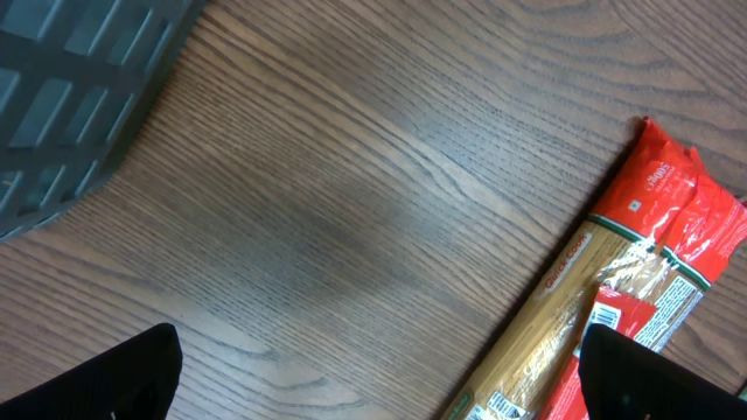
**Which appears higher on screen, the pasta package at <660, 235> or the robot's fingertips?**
the pasta package at <660, 235>

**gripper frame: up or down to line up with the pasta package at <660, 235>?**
down

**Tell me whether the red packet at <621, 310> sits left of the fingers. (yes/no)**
no

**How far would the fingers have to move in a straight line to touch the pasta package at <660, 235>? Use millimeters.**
197 mm

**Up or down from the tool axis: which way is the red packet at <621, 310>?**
down

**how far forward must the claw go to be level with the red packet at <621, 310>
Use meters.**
0.091 m

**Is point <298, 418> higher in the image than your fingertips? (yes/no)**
no

